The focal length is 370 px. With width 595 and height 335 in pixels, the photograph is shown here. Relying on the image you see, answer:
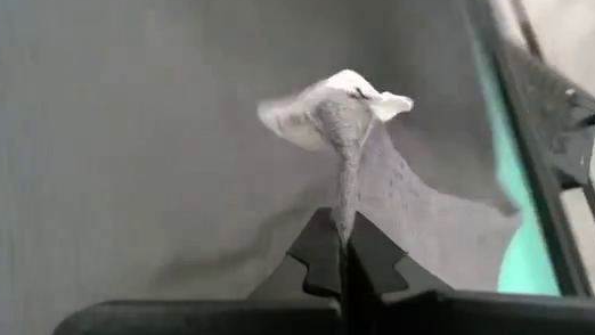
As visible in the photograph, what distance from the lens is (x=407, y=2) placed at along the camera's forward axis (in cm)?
40.6

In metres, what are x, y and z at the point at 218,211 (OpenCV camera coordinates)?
(-0.062, 0.034, 0.290)

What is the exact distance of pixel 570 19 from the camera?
202.6cm

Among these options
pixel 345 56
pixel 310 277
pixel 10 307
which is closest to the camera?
pixel 310 277

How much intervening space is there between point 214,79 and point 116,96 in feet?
0.261

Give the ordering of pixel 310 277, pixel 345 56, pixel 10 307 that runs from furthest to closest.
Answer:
pixel 345 56
pixel 10 307
pixel 310 277

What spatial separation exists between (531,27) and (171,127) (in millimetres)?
2226

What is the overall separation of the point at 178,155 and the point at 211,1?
0.499 ft

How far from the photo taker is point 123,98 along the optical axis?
291 mm

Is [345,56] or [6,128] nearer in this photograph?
[6,128]

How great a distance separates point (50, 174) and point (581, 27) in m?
2.629

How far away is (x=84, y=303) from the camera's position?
0.806 feet

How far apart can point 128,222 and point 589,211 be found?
2.007 meters

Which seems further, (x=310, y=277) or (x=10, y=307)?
(x=10, y=307)

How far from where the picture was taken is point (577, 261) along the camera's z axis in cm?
35.8

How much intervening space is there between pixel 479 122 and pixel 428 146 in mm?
75

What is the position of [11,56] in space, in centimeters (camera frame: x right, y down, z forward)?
(-21.8, -8.5, 27.6)

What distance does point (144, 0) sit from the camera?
318 mm

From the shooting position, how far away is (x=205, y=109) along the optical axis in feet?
1.007

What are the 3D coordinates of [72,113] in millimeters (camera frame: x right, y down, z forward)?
(-172, -41, 278)

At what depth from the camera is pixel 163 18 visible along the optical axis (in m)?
0.319

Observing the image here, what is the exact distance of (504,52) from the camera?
40.9 cm

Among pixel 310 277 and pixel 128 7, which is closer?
pixel 310 277
